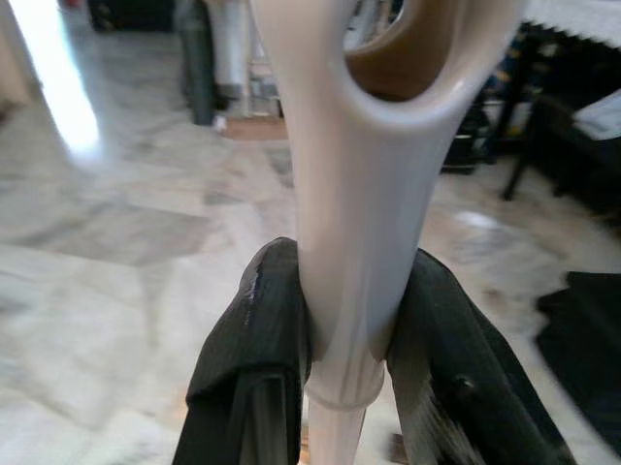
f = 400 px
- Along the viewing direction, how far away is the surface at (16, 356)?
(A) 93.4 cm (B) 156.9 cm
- (A) 93.4 cm
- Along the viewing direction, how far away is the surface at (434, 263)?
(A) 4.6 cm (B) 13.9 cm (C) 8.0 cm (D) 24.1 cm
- (C) 8.0 cm
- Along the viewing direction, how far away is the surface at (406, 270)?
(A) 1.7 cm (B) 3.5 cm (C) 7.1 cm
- (C) 7.1 cm
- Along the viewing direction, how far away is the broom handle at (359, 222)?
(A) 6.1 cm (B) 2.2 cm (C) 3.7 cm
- (A) 6.1 cm
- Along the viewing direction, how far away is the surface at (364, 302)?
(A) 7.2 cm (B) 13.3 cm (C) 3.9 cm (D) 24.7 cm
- (A) 7.2 cm
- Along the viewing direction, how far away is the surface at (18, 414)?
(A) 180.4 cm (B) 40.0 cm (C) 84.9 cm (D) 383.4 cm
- (C) 84.9 cm
